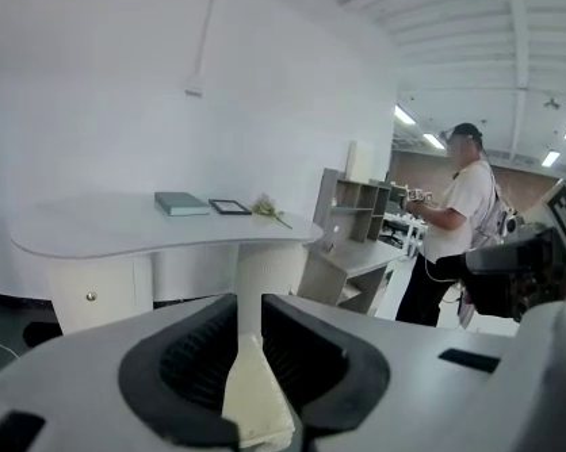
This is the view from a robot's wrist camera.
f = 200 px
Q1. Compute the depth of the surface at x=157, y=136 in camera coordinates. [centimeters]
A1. The surface at x=157, y=136 sits about 80.9 centimeters away.

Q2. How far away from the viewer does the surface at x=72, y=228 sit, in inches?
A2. About 15.8 inches.

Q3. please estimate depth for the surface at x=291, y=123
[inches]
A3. 48.7 inches or so.

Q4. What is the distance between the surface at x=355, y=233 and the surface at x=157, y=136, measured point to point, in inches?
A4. It's about 74.4 inches.

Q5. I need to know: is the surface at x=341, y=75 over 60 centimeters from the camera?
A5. yes

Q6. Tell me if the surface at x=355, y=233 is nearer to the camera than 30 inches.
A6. no

